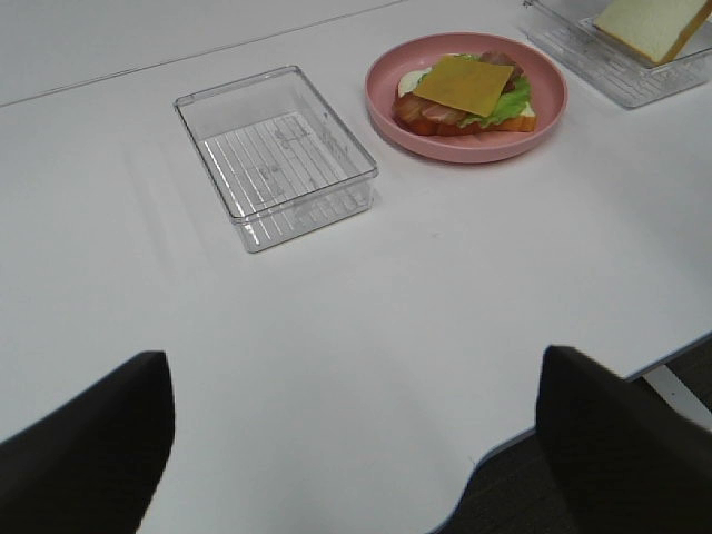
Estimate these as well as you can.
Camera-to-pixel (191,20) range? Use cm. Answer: 74.8 cm
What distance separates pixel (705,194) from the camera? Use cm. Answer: 49.7 cm
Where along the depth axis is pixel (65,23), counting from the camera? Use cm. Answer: 75.5 cm
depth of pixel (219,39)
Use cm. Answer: 71.2 cm
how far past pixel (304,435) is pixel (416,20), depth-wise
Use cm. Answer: 36.0 cm
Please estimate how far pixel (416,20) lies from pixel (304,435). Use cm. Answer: 56.4 cm
